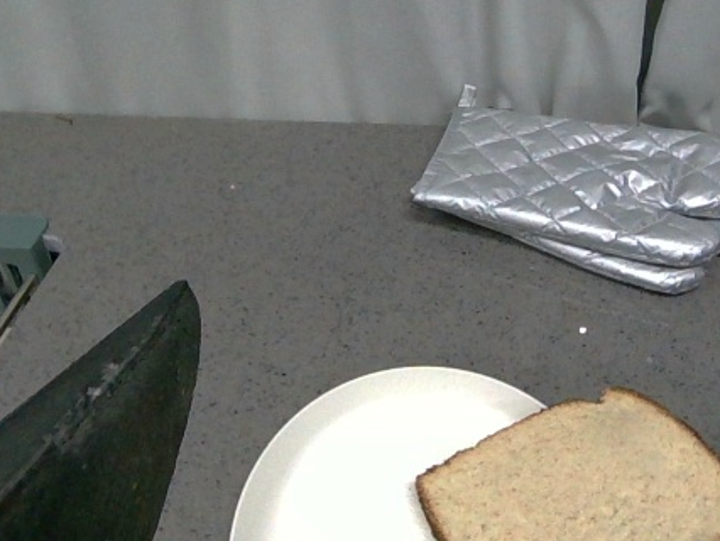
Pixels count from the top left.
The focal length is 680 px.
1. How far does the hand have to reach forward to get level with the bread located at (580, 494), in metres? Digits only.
0.122
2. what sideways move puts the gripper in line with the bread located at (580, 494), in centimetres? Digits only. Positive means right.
7.1
